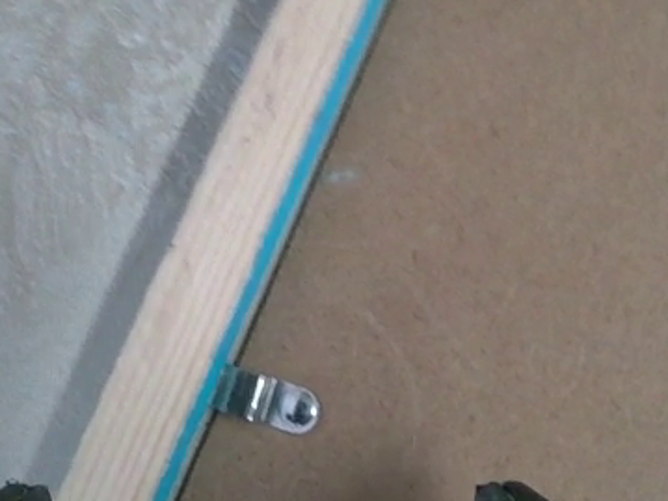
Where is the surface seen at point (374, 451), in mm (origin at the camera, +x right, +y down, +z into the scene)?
(6, 33, 119)

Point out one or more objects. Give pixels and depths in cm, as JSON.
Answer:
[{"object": "metal clip", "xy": [278, 405], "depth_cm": 12.3}]

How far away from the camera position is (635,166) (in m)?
0.120

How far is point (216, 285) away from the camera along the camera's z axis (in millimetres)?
122

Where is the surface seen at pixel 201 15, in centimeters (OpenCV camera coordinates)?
(-2.7, -4.8, 14.8)

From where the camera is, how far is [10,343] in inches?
5.46

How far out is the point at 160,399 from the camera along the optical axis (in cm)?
11.9

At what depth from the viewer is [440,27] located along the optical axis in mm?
138

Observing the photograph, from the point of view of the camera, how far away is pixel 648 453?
0.358 ft

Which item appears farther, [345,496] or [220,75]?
[220,75]

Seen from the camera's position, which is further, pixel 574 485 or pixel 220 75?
pixel 220 75

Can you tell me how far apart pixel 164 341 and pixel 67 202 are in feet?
0.139

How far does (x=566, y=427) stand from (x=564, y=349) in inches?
0.46

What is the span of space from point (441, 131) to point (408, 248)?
0.073 ft

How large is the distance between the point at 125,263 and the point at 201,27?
51 mm

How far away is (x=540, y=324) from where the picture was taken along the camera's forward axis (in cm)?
11.5

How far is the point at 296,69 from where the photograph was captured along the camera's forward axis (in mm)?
129
